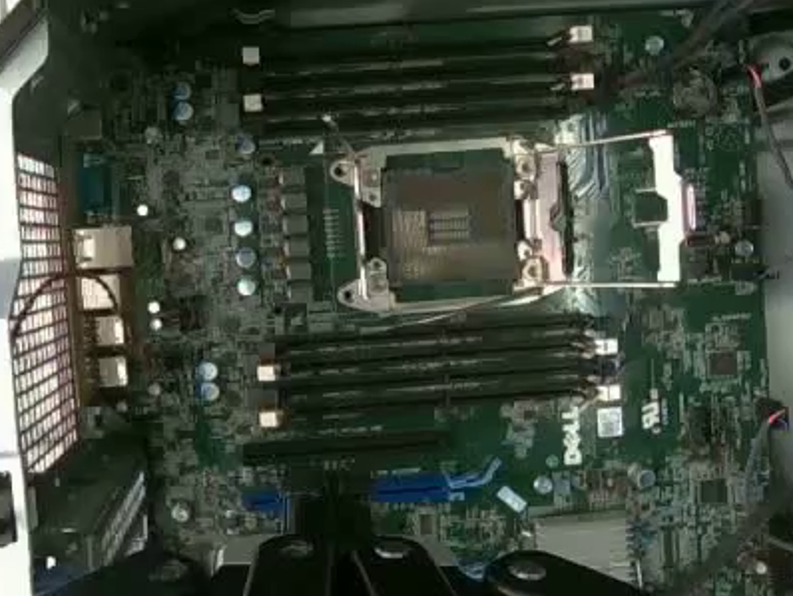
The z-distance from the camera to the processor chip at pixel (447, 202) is 351 millimeters.
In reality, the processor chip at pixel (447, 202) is 58 millimeters wide.
